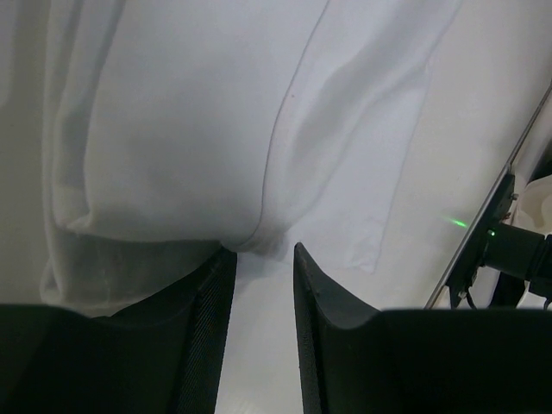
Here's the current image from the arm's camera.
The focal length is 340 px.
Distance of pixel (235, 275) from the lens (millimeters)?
Around 146 mm.
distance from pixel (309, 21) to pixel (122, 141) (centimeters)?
Around 8.9 cm.
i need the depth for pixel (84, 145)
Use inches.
Around 3.7 in.
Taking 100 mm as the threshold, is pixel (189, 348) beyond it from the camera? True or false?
False.
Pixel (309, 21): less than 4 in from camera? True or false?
False.
